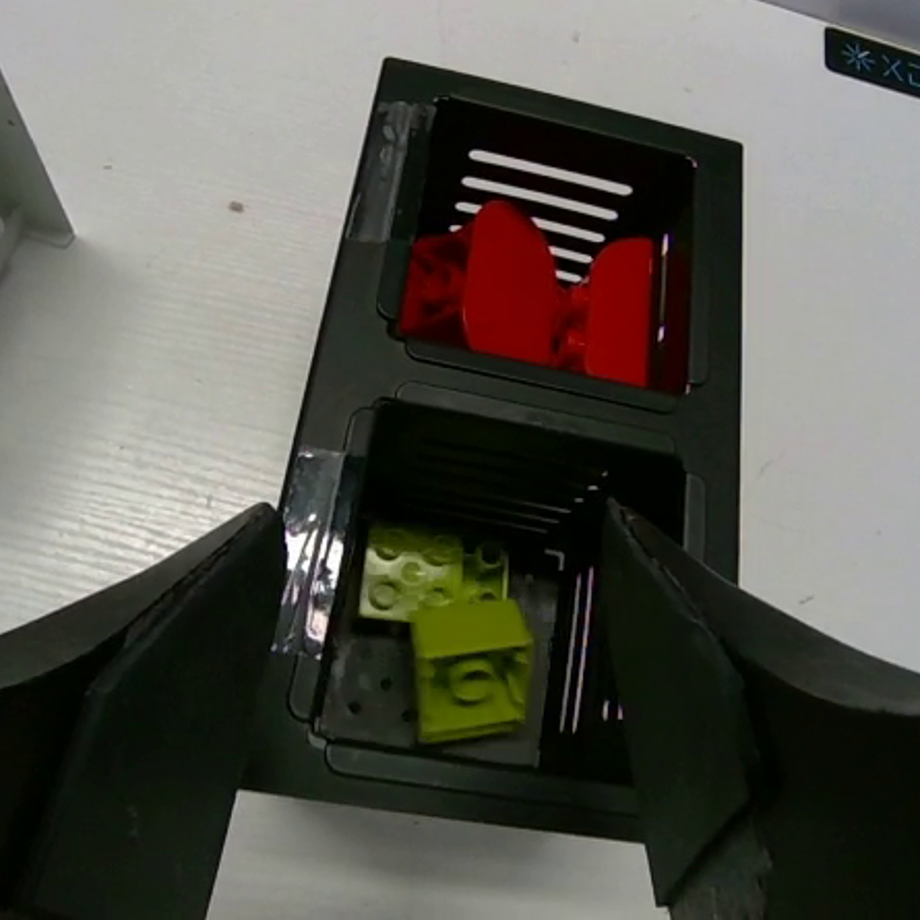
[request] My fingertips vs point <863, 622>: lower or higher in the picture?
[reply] In the picture, the fingertips appear higher than point <863, 622>.
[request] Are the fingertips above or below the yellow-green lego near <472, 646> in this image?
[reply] The fingertips appear above the yellow-green lego near <472, 646> in the image.
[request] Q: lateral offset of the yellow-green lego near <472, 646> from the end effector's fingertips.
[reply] My estimate is 5 mm right.
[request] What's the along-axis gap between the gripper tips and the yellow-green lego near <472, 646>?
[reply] Still 24 mm.
